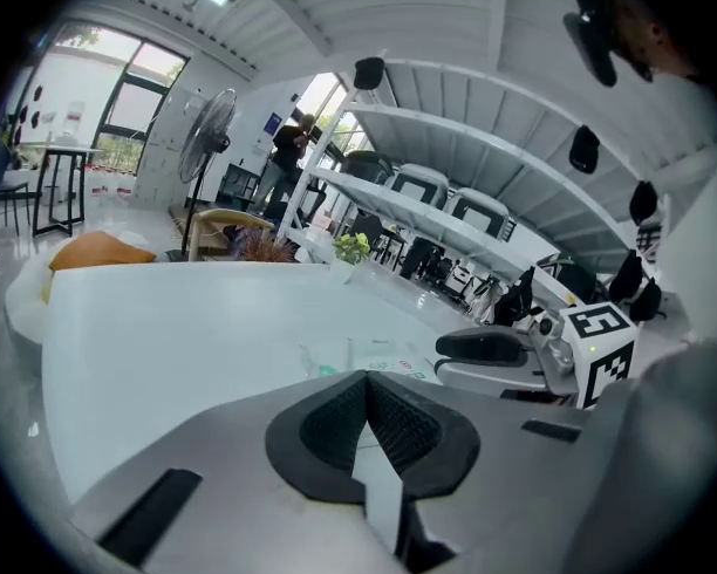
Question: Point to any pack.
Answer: (364, 357)

